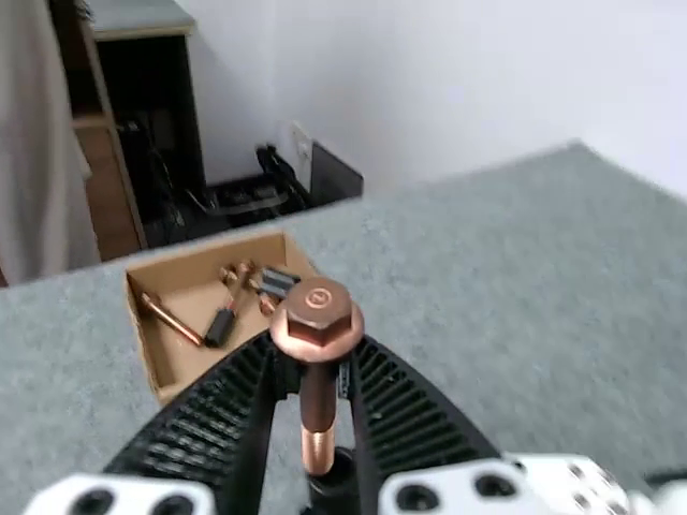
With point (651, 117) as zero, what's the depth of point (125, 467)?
-58.2 centimetres
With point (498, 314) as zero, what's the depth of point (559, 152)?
25.2 centimetres
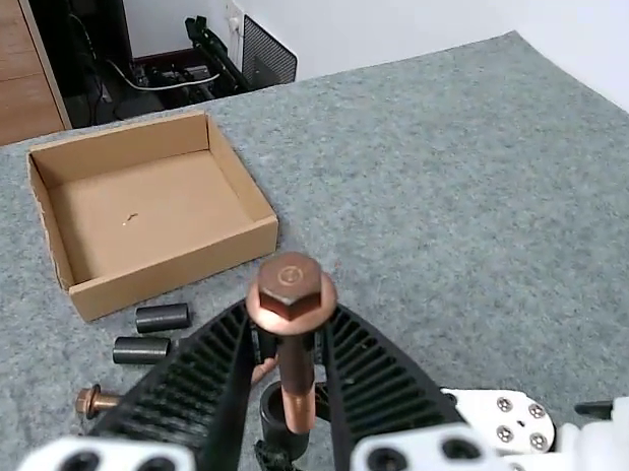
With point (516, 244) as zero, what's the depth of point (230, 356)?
-31.4 centimetres
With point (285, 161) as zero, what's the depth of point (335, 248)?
-7.4 centimetres
